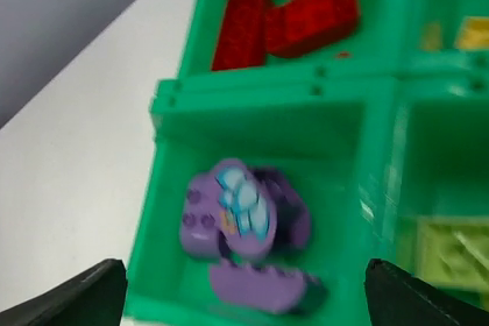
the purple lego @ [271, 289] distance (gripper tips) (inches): 3.6
